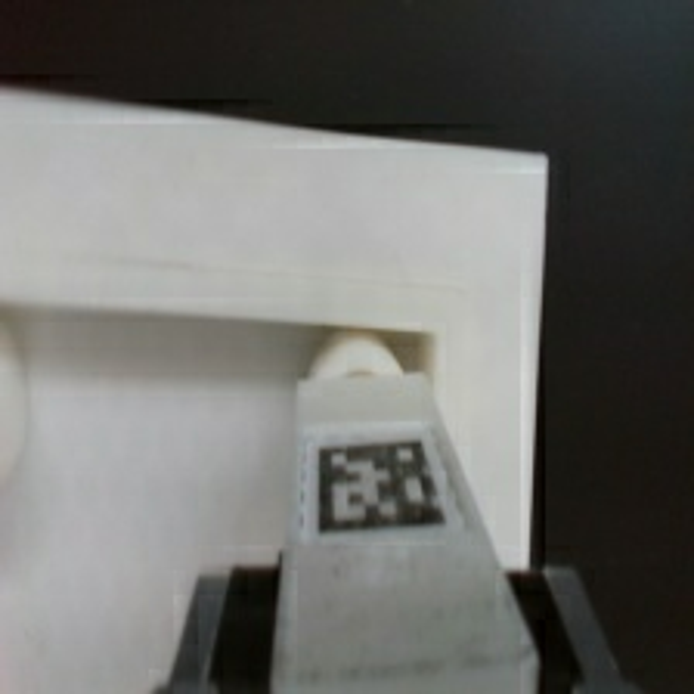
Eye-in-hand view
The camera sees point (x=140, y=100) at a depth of 146 mm.
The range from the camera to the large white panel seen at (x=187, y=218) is 121 mm.
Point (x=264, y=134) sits 120 mm from the camera.
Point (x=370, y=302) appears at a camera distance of 125 mm.
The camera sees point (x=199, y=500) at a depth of 155 mm.
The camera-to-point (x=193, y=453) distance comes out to 154 mm.
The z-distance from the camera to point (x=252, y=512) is 156 mm.
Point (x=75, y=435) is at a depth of 152 mm.
